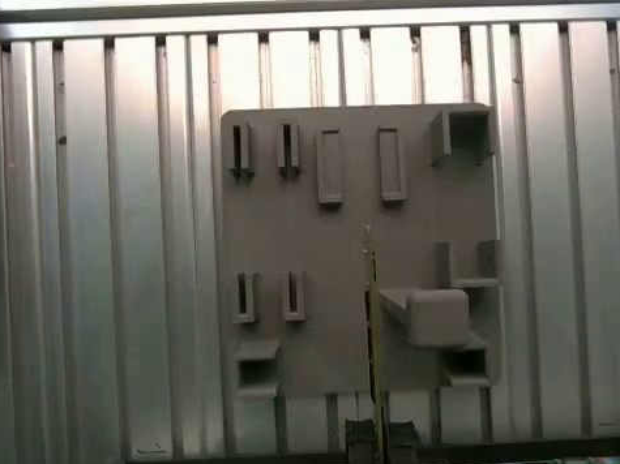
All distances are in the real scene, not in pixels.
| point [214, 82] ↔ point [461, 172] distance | 20.5cm |
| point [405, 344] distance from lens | 38.7cm |
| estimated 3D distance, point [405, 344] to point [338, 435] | 8.5cm |
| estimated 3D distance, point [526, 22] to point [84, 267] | 39.6cm |
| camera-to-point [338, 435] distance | 38.4cm |
